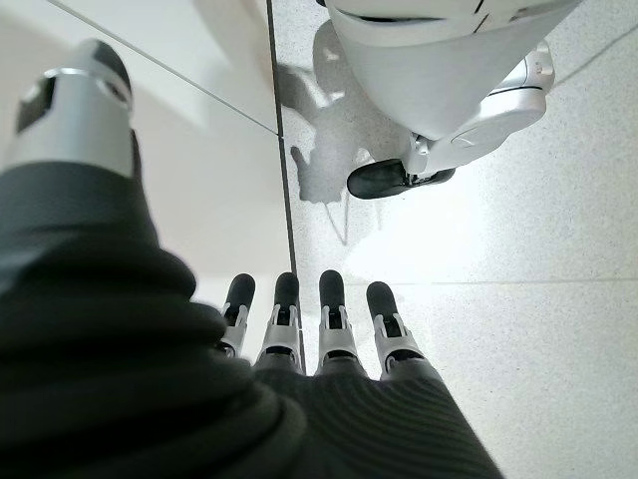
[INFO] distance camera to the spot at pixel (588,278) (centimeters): 52.3
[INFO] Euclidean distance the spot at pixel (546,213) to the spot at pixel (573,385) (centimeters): 29.6
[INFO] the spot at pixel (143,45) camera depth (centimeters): 24.8
